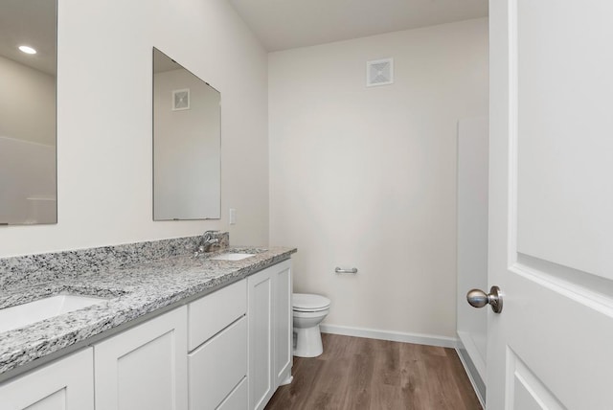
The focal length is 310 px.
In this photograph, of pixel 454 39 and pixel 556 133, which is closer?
pixel 556 133

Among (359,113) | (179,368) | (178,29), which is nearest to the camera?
(179,368)

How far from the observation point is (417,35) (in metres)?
2.59

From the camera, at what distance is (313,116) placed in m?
2.86

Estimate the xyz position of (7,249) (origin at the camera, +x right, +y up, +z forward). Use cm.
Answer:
(-97, -14, 99)

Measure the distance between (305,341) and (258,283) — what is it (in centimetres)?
108

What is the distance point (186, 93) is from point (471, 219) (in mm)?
2233

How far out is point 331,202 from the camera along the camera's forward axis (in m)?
2.80

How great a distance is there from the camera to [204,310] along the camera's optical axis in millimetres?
1109

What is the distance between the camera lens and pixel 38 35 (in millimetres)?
1090

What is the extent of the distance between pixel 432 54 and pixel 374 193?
4.12ft

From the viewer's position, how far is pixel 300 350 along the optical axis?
2.35 meters

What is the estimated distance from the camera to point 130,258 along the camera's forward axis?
1401 mm

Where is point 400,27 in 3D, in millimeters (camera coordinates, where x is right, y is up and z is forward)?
(793, 1494, 2570)

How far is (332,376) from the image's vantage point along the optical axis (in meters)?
2.05

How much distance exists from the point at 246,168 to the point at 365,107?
1.18 m

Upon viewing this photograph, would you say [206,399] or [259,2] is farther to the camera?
[259,2]

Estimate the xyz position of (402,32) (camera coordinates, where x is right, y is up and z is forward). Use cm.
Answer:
(83, 148, 262)

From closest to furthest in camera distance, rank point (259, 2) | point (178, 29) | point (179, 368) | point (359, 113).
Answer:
point (179, 368), point (178, 29), point (259, 2), point (359, 113)

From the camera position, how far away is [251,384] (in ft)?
4.80

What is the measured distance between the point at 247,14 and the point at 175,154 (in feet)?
4.62

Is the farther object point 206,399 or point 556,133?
point 206,399

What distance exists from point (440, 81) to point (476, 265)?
1519 mm
